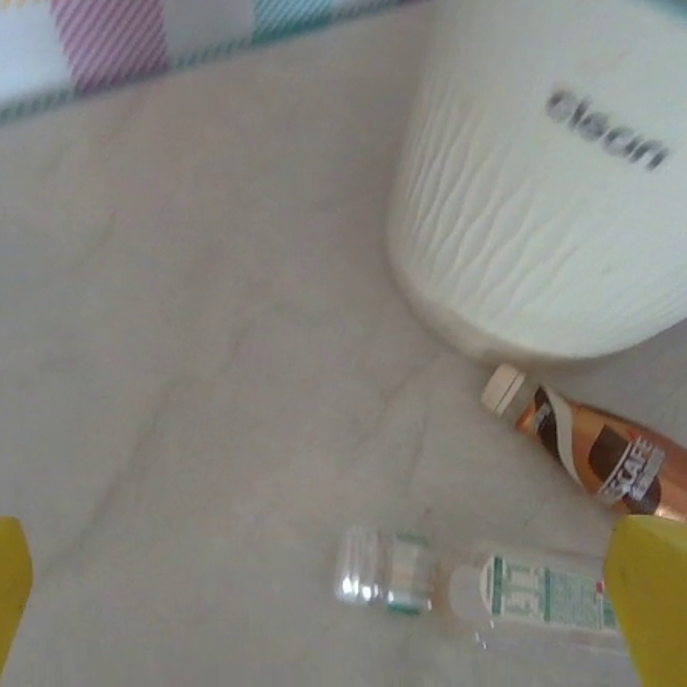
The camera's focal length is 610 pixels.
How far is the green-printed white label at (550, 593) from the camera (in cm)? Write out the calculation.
Physical size ≈ 2.8 cm
Endpoints: (546, 624), (554, 569)
Size in pixels = sqrt((554 - 546)^2 + (624 - 569)^2) = 56 px
Depth = focal length * physical size / size in pixels = 610 * 2.8 / 56 = 30.5 cm
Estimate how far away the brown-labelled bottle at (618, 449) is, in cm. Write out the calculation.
Physical size ≈ 5.2 cm
Endpoints: (595, 497), (632, 423)
Size in pixels = sqrt((632 - 595)^2 + (497 - 423)^2) = 83 px
Depth = focal length * physical size / size in pixels = 610 * 5.2 / 83 = 38.2 cm
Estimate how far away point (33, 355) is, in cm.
40.6
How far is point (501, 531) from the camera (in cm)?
38.7
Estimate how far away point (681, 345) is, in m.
0.465
